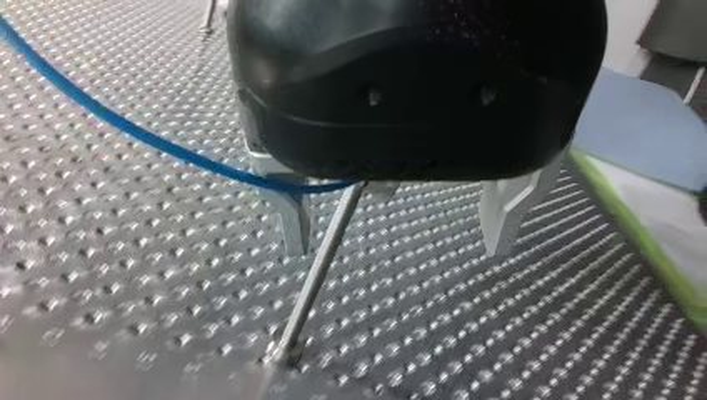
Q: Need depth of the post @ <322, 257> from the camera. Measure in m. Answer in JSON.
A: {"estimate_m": 0.225}
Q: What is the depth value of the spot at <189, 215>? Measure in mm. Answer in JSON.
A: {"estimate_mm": 319}
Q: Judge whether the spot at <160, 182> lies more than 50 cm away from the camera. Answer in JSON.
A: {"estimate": false}
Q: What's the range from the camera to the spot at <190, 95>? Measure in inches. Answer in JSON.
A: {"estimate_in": 18.3}
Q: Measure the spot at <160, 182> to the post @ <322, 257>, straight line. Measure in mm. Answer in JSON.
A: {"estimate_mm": 165}
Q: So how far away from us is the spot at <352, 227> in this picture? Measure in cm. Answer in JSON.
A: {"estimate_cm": 38.0}
